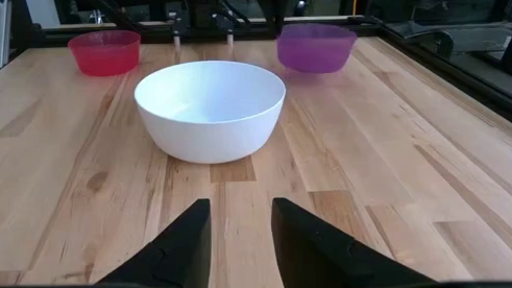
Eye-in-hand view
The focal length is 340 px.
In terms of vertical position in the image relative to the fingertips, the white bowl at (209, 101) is further up.
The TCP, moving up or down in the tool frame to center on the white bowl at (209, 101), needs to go 34 mm down.
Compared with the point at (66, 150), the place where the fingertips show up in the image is lower.
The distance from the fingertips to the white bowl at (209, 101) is 333 mm.
